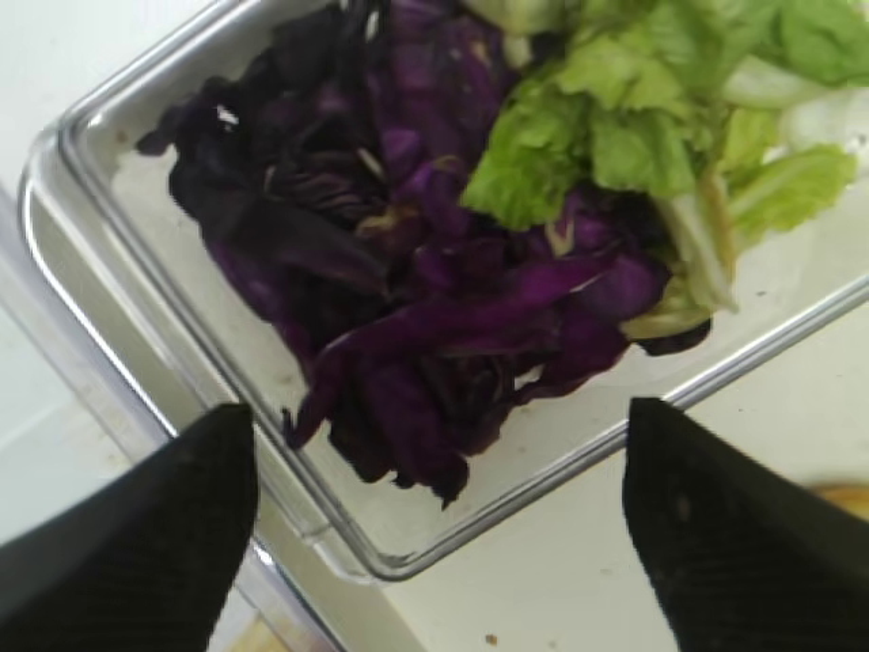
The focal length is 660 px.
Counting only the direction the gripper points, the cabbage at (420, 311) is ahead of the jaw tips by 5 centimetres.
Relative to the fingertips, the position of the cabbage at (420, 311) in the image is higher.
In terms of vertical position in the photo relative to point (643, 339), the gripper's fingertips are further down.
